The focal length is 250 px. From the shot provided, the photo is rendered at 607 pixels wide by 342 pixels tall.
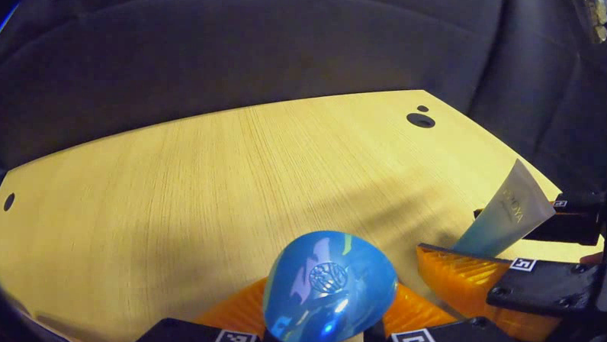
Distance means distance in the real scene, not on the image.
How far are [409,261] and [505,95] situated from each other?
65.9cm

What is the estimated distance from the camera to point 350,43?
0.352 m

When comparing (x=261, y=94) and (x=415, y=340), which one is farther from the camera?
(x=261, y=94)

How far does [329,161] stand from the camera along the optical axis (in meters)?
0.305

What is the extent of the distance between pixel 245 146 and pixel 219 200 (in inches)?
4.15

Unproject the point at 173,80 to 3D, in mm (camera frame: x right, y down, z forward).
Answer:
(-201, -152, 310)

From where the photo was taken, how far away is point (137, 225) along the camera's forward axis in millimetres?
216

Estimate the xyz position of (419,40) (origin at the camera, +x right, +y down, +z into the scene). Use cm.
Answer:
(22.5, -29.3, 37.9)

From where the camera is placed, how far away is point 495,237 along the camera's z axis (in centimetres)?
12.6

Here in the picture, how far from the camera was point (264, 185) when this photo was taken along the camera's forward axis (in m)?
0.270

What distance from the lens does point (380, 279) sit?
0.089 meters

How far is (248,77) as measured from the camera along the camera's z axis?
35.5 cm

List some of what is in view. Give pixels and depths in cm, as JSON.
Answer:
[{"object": "round blue cap", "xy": [330, 298], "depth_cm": 7.9}]

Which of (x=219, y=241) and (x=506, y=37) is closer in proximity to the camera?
(x=219, y=241)

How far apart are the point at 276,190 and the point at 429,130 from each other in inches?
11.39

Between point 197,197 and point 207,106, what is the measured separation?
0.194 meters

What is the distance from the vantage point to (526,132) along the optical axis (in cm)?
47.4

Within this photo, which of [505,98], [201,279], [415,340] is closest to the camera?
[415,340]
